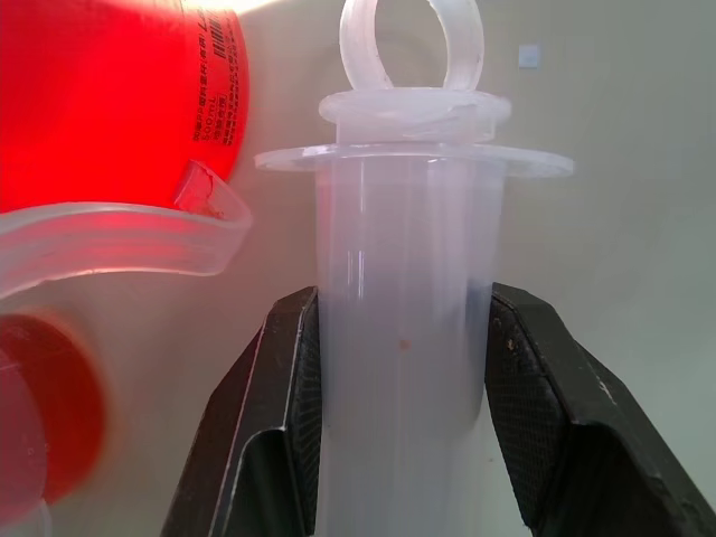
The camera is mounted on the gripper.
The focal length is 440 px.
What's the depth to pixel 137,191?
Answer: Roughly 9.7 cm.
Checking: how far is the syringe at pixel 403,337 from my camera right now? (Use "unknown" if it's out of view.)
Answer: Roughly 7.9 cm.
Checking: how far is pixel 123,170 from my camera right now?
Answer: Roughly 9.1 cm.
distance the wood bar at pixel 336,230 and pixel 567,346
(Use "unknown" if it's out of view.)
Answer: unknown
